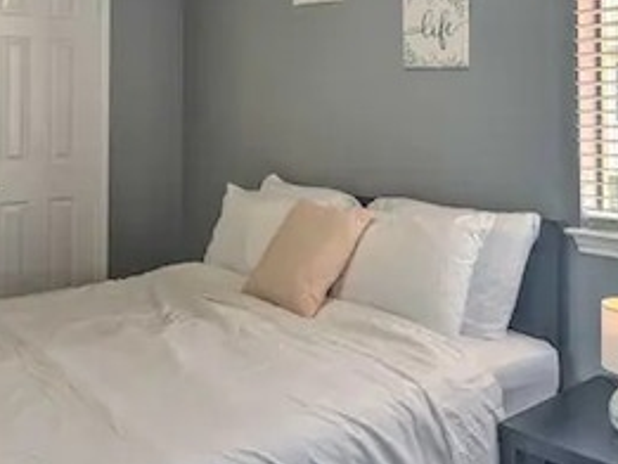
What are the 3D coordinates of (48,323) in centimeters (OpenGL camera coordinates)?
(-84, -29, -253)

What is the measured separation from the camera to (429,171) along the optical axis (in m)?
3.10

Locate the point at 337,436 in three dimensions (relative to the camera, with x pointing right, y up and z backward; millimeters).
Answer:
(63, -481, -1931)

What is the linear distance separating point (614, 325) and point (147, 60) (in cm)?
275

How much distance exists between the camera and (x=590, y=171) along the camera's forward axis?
2.61 metres

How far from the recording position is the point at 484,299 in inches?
103

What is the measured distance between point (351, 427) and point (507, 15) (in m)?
1.58

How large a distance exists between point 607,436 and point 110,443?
131 centimetres

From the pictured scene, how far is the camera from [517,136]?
2795 mm

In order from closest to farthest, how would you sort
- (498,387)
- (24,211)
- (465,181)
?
1. (498,387)
2. (465,181)
3. (24,211)

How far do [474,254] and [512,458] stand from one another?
64 cm

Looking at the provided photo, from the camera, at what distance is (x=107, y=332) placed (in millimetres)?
2468

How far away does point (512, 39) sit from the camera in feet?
9.08

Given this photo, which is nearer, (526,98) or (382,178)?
(526,98)

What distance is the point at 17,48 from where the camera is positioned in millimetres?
3579

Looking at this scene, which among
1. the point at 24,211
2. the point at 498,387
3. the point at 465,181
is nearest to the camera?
the point at 498,387

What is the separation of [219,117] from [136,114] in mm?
438

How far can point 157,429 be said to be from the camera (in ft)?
5.86

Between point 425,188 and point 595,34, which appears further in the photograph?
point 425,188

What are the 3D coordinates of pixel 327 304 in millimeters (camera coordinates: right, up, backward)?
(60, -243, -2761)

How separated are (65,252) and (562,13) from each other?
2526mm

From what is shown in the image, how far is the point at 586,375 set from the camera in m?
2.69

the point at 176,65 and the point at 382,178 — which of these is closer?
the point at 382,178
